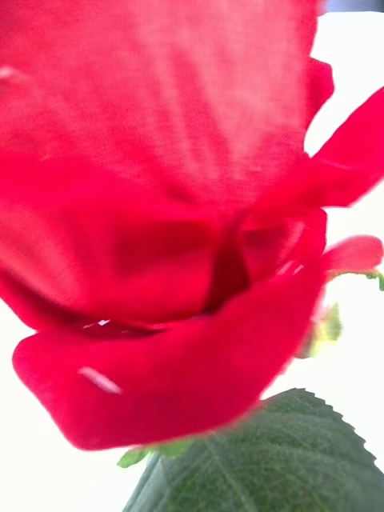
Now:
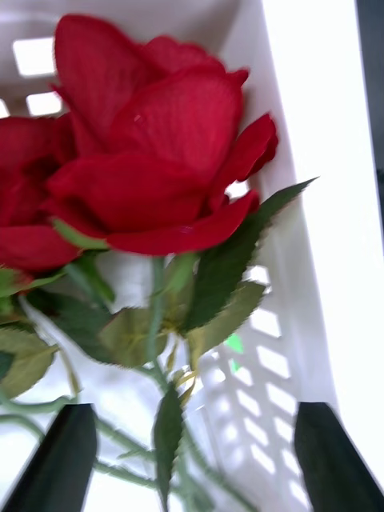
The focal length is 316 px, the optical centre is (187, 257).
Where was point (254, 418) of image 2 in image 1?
out of view
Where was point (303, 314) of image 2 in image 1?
out of view
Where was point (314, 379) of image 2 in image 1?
out of view
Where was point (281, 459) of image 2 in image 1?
out of view
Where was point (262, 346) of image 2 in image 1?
out of view
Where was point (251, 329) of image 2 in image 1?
out of view
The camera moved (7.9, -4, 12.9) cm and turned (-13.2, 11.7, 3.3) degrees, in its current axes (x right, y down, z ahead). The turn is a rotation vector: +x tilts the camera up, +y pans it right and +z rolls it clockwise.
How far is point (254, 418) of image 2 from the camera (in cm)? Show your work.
Same point in image 1: out of view, so can't triangulate
Depth ≈ 21.9 cm
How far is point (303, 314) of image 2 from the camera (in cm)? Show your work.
Same point in image 1: out of view, so can't triangulate
Depth ≈ 14.3 cm
